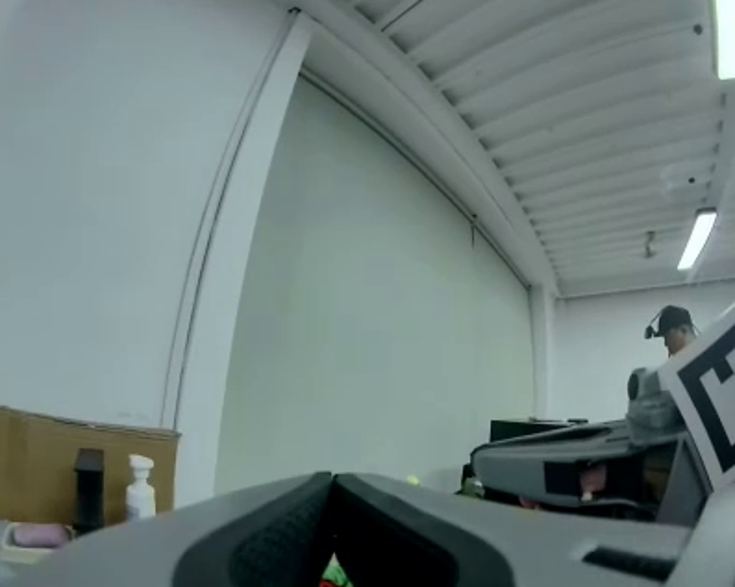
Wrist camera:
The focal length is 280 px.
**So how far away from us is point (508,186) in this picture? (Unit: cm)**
254.6 cm

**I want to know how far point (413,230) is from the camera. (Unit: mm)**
1676 mm

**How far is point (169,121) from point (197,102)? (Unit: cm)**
12.0 cm

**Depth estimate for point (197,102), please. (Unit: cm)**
65.4 cm

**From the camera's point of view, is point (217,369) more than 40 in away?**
No

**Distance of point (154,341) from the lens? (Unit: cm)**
47.3 cm

